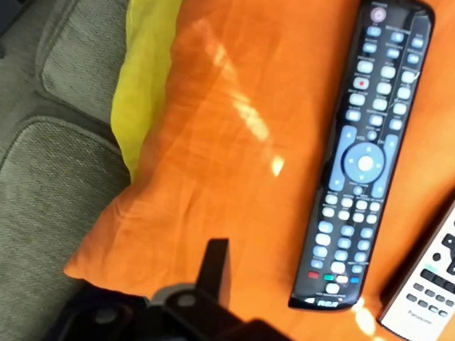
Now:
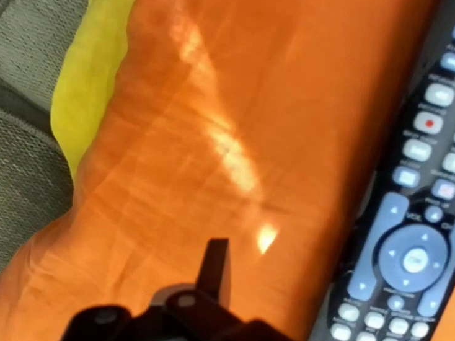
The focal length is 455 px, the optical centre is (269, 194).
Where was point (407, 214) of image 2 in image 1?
[356, 137]
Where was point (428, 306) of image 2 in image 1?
[377, 191]
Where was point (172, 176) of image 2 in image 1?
[215, 136]
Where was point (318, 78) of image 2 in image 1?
[297, 65]
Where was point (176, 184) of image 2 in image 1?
[219, 140]
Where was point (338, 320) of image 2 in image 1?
[325, 205]
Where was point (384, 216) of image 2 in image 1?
[344, 140]
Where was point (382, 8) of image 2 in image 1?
[328, 21]
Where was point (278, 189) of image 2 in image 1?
[281, 134]
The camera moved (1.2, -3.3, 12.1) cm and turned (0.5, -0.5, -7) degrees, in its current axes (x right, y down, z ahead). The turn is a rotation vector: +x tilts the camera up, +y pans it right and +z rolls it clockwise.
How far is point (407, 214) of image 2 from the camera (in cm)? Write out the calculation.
In image 1: (356, 137)
Lens distortion: small
Without the rotation = (356, 137) rotated by (-0.5, 0.5, 7) degrees = (366, 152)
Parallax in y = 152 - 214 = -62 px
Pixels from centre = 152 - 194 = -42 px
Depth = (focal length * move down - pixels from centre * move ahead) / parallax = (455 * (-3.3) - (-42) * 12.1) / (-62) = (-1501.5 - (-508.2)) / (-62) = -993.3 / (-62) = 16.0 cm
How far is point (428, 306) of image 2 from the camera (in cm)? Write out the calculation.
In image 1: (377, 191)
Lens distortion: small
Without the rotation = (377, 191) rotated by (-0.5, 0.5, 7) degrees = (381, 208)
Parallax in y = 208 - 306 = -98 px
Pixels from centre = 208 - 194 = 14 px
Depth = (focal length * move down - pixels from centre * move ahead) / parallax = (455 * (-3.3) - 14 * 12.1) / (-98) = (-1501.5 - 169.4) / (-98) = -1670.9 / (-98) = 17.1 cm
